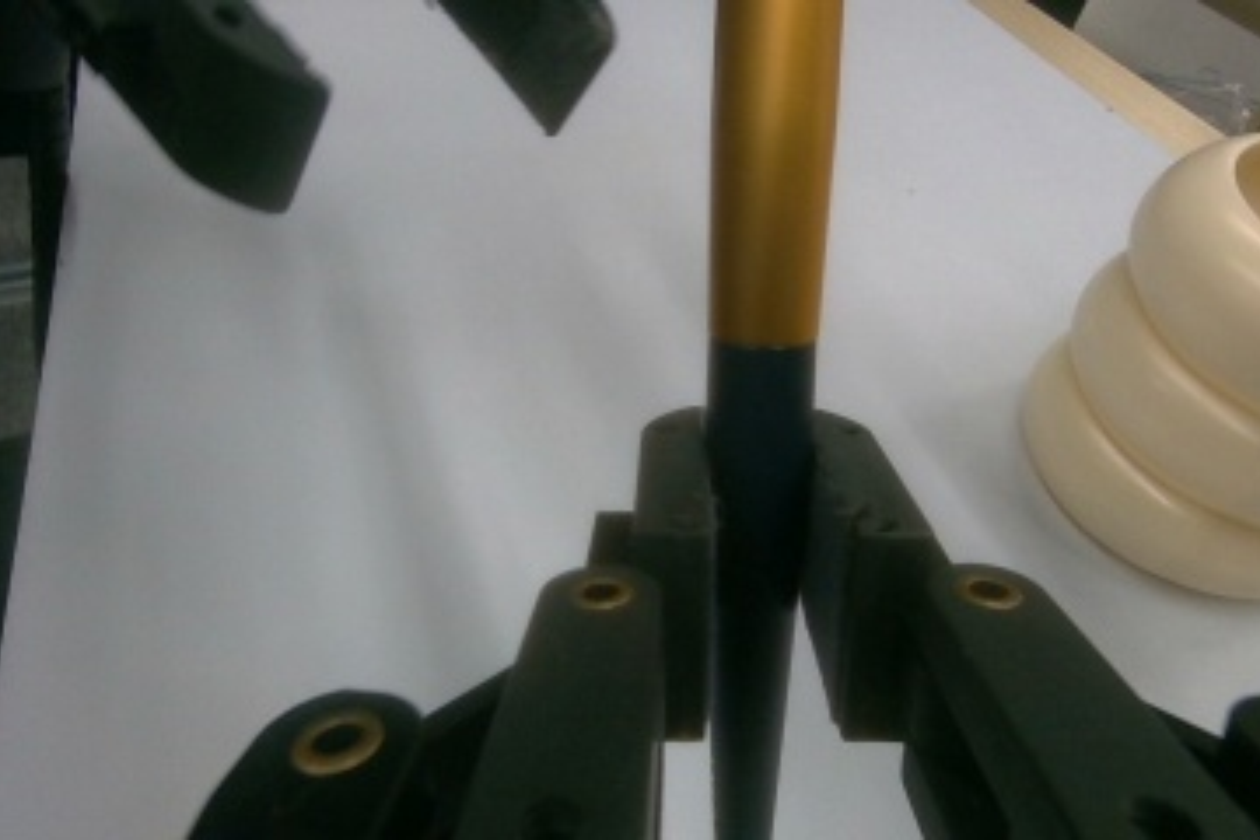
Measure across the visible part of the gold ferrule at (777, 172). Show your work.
True size ≈ 1.2 cm
Endpoints: (715, 171), (830, 174)
Size in pixels = √((830 − 715)² + (174 − 171)²) = 115 px
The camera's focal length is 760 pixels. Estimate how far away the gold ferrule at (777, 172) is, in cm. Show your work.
Distance = focal length × true size ÷ size in pixels = 760 × 1.2 ÷ 115 = 7.9 cm
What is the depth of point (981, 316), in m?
0.295
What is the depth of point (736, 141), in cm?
7.5
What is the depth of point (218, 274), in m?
0.266
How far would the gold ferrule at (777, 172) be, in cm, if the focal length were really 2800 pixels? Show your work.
Distance = focal length × true size ÷ size in pixels = 2800 × 1.2 ÷ 115 = 29.2 cm
